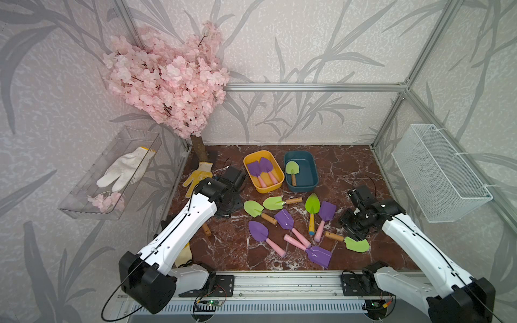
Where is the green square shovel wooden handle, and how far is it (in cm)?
(292, 168), 110.8 cm
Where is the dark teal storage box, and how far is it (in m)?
(307, 180), 1.046 m
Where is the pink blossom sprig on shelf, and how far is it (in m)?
(109, 203), 0.600 m
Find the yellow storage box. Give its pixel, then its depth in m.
(266, 175), 1.081 m
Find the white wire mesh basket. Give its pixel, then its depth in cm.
(447, 192), 62.0 cm
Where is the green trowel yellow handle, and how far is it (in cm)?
(312, 204), 96.9 cm
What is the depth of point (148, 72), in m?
0.71
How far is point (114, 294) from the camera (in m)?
0.36
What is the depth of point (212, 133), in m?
1.21
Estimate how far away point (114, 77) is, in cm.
67.8
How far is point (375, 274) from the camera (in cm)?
63.3
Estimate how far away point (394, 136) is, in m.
1.10
